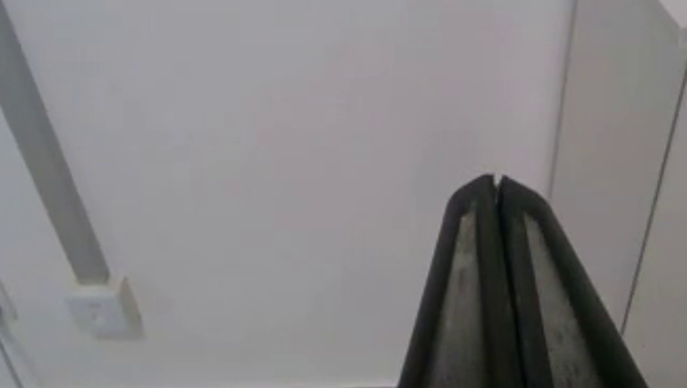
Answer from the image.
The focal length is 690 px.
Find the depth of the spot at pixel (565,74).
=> Estimated at 62.4 centimeters.
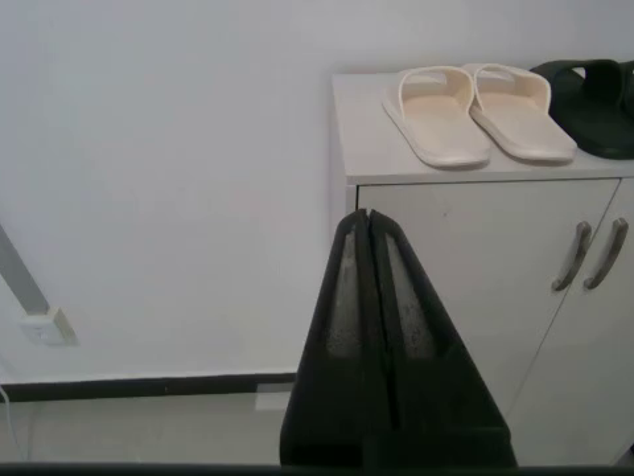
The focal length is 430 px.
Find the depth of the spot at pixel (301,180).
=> Estimated at 61.1 centimeters.
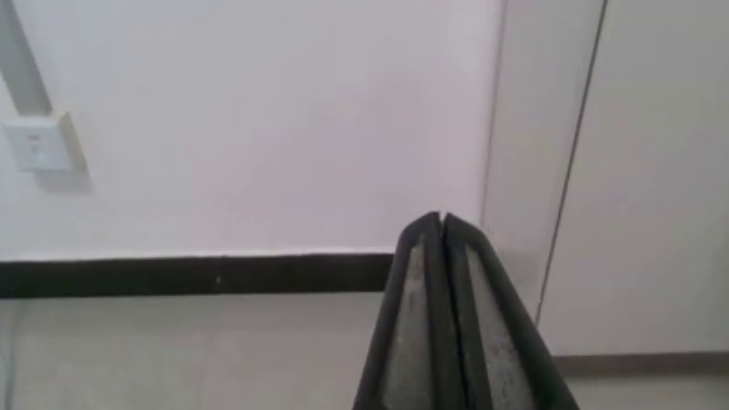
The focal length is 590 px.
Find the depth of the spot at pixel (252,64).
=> Estimated at 64.1 centimeters.
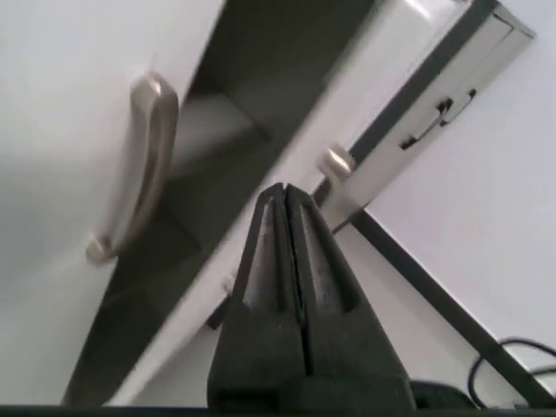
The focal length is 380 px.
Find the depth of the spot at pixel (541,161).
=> Estimated at 97.7 centimeters.
